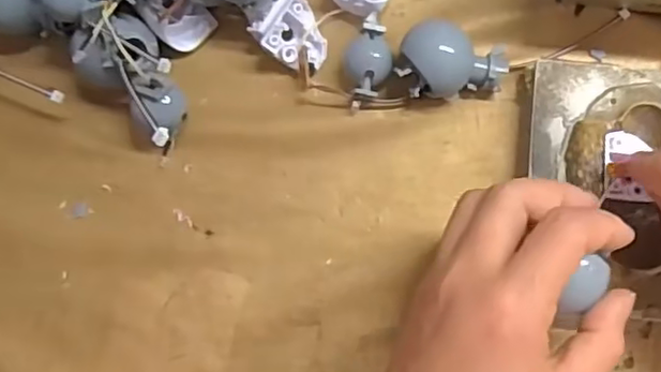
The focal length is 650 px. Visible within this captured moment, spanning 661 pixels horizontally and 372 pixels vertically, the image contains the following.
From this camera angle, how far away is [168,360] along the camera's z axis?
13.28 inches

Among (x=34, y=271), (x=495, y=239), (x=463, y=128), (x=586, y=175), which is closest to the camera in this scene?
(x=495, y=239)

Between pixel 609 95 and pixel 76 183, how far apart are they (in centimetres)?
26.2

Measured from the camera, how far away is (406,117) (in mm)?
324

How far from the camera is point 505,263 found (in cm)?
22.3

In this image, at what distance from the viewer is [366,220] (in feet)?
1.065

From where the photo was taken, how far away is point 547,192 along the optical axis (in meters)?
0.244

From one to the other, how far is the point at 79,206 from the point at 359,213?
0.444ft

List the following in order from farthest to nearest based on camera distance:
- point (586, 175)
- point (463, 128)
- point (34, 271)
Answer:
point (34, 271)
point (463, 128)
point (586, 175)

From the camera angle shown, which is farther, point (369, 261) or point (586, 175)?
point (369, 261)

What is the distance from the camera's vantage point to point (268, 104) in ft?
1.119

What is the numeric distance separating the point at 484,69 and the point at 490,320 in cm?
13.9

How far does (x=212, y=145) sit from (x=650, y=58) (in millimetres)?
229

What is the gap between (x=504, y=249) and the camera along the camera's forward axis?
0.228 m

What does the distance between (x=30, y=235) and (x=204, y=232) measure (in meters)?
0.084

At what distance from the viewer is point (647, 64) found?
308mm

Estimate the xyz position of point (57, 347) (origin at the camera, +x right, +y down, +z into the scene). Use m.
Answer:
(-0.121, 0.072, 0.344)

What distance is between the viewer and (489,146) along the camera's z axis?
318mm

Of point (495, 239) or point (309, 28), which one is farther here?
point (309, 28)

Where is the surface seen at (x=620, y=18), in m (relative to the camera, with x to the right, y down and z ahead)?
(0.148, -0.085, 0.306)

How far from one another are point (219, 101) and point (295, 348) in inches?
5.03

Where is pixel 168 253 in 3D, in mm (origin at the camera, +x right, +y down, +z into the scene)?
(-74, 30, 340)
